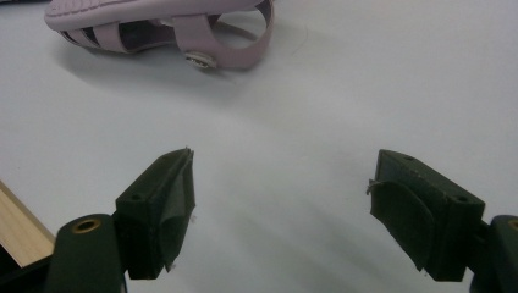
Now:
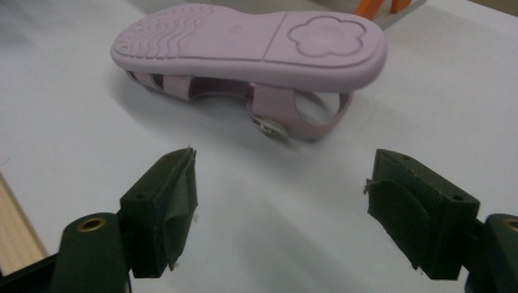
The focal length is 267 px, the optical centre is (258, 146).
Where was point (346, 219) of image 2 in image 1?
[277, 127]
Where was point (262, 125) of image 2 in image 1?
[192, 59]
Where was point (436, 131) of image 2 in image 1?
[365, 45]
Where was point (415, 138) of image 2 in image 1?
[344, 54]
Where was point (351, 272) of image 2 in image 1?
[280, 166]
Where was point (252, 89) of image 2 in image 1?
[173, 25]
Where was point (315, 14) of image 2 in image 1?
out of view
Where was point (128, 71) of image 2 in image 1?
[63, 32]
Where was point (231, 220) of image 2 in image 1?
[173, 143]
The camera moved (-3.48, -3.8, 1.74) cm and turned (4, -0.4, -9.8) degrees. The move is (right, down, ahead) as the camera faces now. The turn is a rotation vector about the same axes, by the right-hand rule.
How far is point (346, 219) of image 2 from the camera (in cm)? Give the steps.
Match in image 1: (277, 127)
Lens distortion: small
Corrected for the turn = (277, 127) rotated by (-4, 0.4, 9.8) degrees = (280, 149)
Parallax in y = 149 − 219 = -70 px
Pixels from centre = 149 − 146 = 3 px
Depth = (focal length × move down − pixels from centre × move ahead) ÷ parallax = (267 × (-3.8) − 3 × 1.74) ÷ (-70) = (-1014.6 − 5.22) ÷ (-70) = -1019.82 ÷ (-70) = 14.6 cm
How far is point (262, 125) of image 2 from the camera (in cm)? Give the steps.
Match in image 1: (192, 59)
Lens distortion: small
Corrected for the turn = (192, 59) rotated by (-4, 0.4, 9.8) degrees = (209, 70)
Parallax in y = 70 − 125 = -55 px
Pixels from centre = 70 − 146 = -76 px
Depth = (focal length × move down − pixels from centre × move ahead) ÷ parallax = (267 × (-3.8) − (-76) × 1.74) ÷ (-55) = (-1014.6 − (-132.24)) ÷ (-55) = -882.36 ÷ (-55) = 16.0 cm
